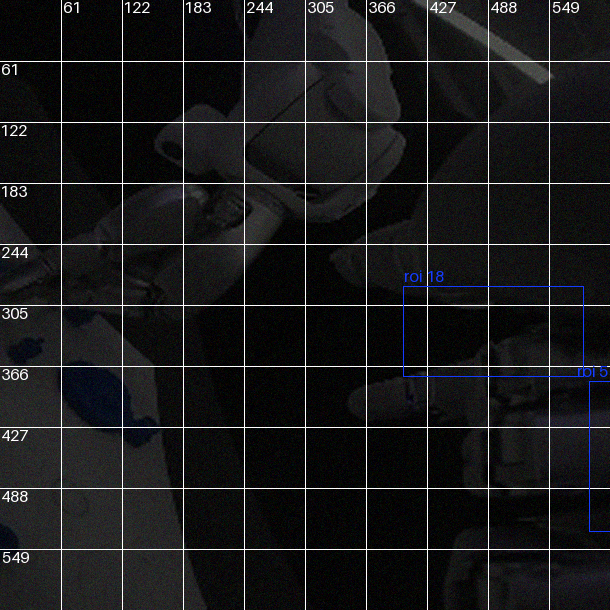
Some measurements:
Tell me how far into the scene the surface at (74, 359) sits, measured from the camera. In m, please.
0.293
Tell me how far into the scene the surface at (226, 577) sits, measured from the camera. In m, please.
0.230
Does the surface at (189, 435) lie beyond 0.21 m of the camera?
yes
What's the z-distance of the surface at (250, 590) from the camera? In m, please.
0.236
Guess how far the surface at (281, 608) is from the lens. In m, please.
0.241
